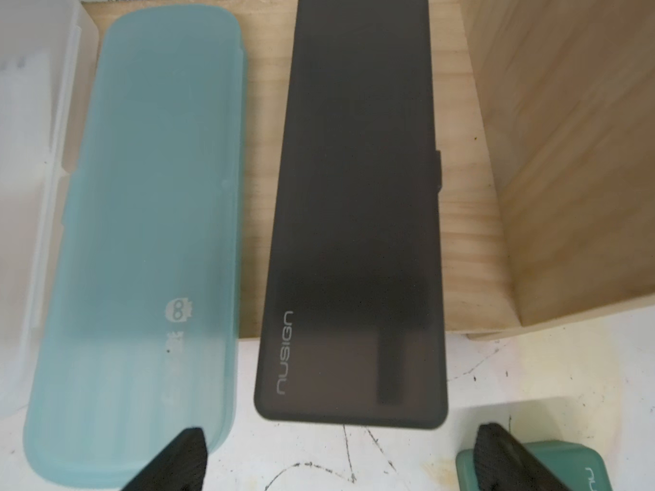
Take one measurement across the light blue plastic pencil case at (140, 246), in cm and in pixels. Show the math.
Real span ≈ 7.8 cm
Endpoints: (64, 232), (239, 265)
Span in pixels = √((239 - 64)² + (265 - 232)²) = 178 px
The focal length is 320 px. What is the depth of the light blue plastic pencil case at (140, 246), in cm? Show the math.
Depth = focal length · real span / span in pixels = 320 · 7.8 / 178 = 14.0 cm
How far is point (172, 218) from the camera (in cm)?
14.1
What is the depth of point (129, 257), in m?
0.136
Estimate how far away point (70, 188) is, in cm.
14.8
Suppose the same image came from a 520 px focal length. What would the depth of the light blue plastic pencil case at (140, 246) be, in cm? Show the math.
Depth = focal length · real span / span in pixels = 520 · 7.8 / 178 = 22.8 cm
